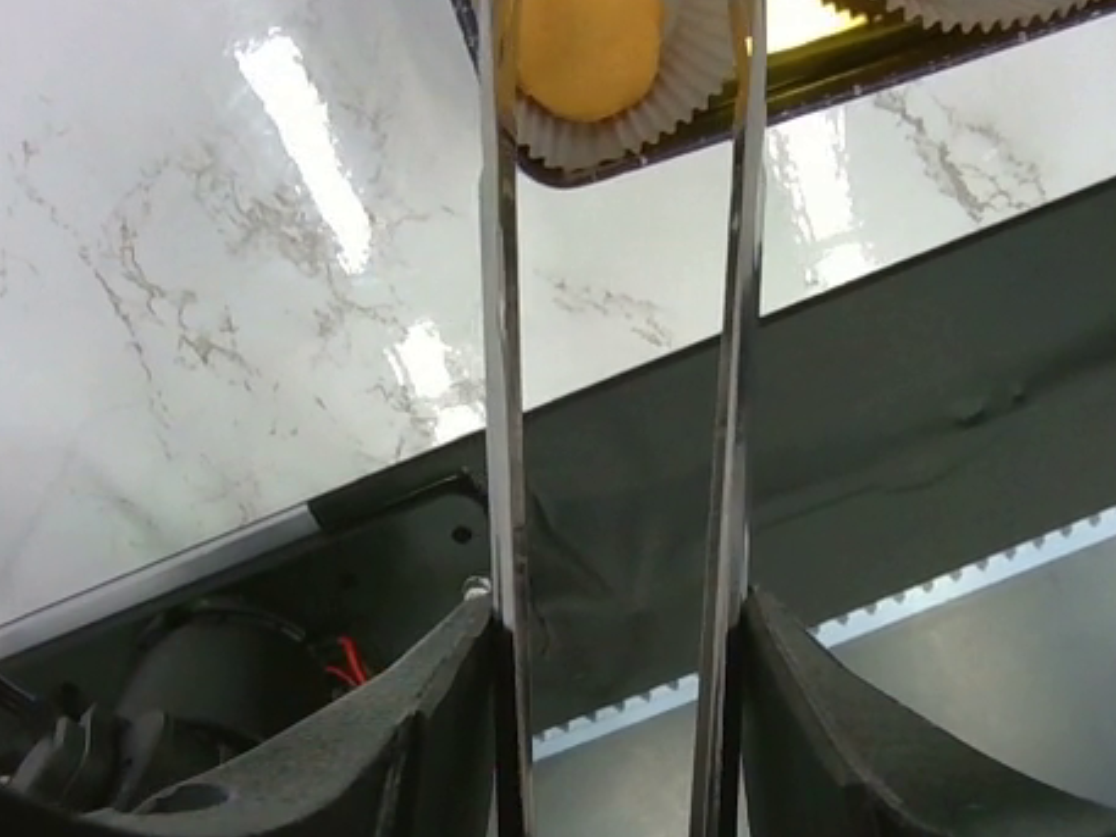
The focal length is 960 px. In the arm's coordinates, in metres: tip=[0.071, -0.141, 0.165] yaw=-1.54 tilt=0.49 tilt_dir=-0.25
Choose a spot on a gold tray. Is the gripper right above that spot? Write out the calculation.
Gold tray: pixel (836, 42)
Going straight down, the gripper lands at: (543, 353)
Gap right in the picture: about 0.079 m
Gap up in the picture: about 0.087 m
Picture right, in the arm's axes = (cos(yaw), sin(yaw)) = (cos(-1.54), sin(-1.54)) = (0.031, -1.000)
Picture up, in the arm's axes = (-sin(yaw), cos(yaw)) = (1.000, 0.031)
Move = gap right * picture right + gap up * picture up = 0.079 * (0.031, -1.000) + 0.087 * (1.000, 0.031) = (0.089, -0.076) m
New position = tip + move = (0.071, -0.141) + (0.089, -0.076) = (0.160, -0.217) m
Length of the move = sqrt(0.089^2 + (-0.076)^2) = 0.117 m
Lined up (within 0.02 m)? 0.117 >= 0.02, so no
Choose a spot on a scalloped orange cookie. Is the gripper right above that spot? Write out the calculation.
Scalloped orange cookie: pixel (592, 18)
Going straight down, the gripper lands at: (543, 353)
Gap right in the picture: about 0.013 m
Gap up in the picture: about 0.092 m
Picture right, in the arm's axes = (cos(yaw), sin(yaw)) = (cos(-1.54), sin(-1.54)) = (0.031, -1.000)
Picture up, in the arm's axes = (-sin(yaw), cos(yaw)) = (1.000, 0.031)
Move = gap right * picture right + gap up * picture up = 0.013 * (0.031, -1.000) + 0.092 * (1.000, 0.031) = (0.092, -0.010) m
New position = tip + move = (0.071, -0.141) + (0.092, -0.010) = (0.163, -0.151) m
Length of the move = sqrt(0.092^2 + (-0.010)^2) = 0.093 m
Lined up (within 0.02 m)? 0.093 >= 0.02, so no
